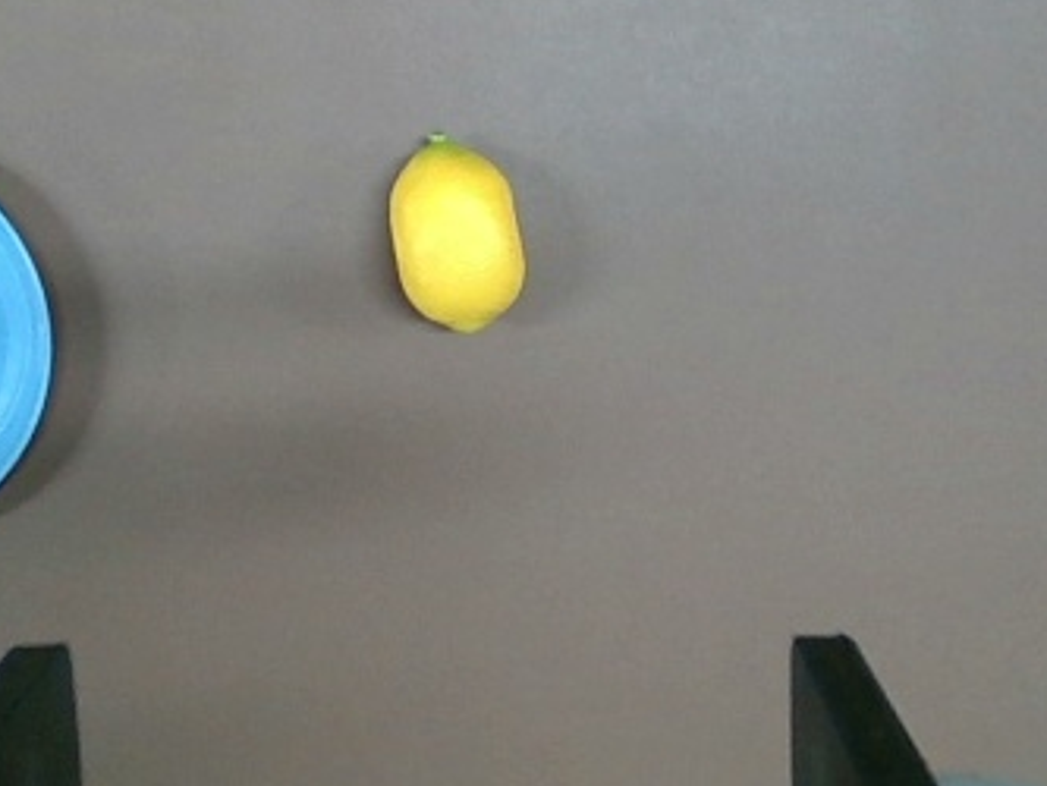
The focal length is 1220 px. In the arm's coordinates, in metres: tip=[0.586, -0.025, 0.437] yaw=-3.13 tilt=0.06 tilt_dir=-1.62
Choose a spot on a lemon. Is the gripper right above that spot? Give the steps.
Lemon: pixel (457, 240)
Going straight down, the gripper lands at: (482, 295)
Offset right in the image ≈ -0.011 m
Offset up in the image ≈ 0.025 m
Image right, in the arm's axes = (cos(yaw), sin(yaw)) = (cos(-3.13), sin(-3.13)) = (-1.000, -0.012)
Image up, in the arm's axes = (-sin(yaw), cos(yaw)) = (0.012, -1.000)
Move = offset right × image right + offset up × image up = -0.011 × (-1.000, -0.012) + 0.025 × (0.012, -1.000) = (0.011, -0.025) m
Target = tip + move = (0.586, -0.025) + (0.011, -0.025) = (0.597, -0.050) m
Length of the move = √(0.011² + (-0.025)²) = 0.027 m
Lined up (within 0.02 m)? 0.027 ≥ 0.02, so no
